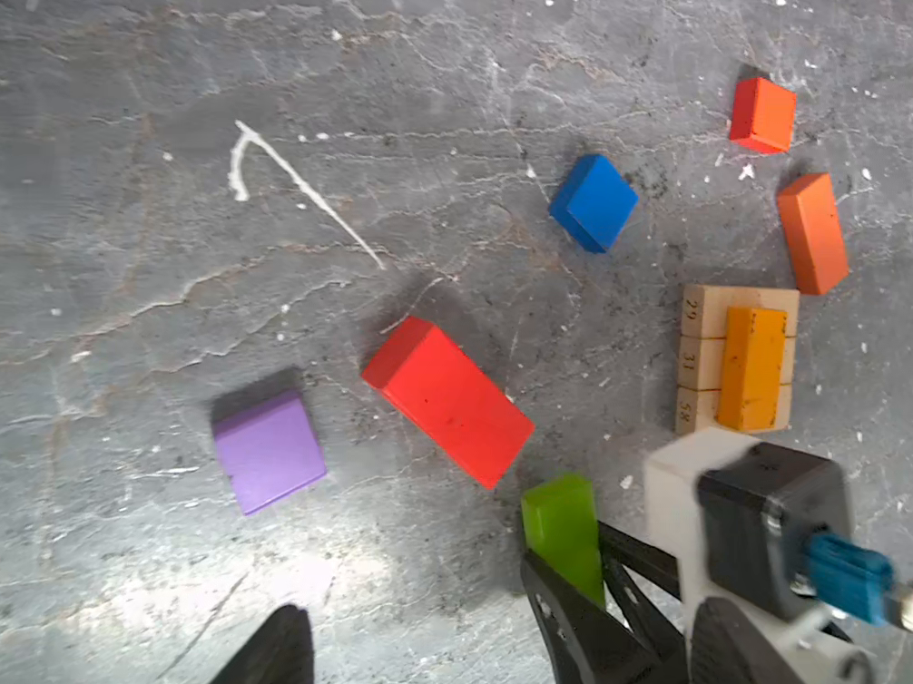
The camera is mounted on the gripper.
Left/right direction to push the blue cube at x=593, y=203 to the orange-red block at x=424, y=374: left.
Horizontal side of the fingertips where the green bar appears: right
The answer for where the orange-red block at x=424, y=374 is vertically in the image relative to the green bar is up.
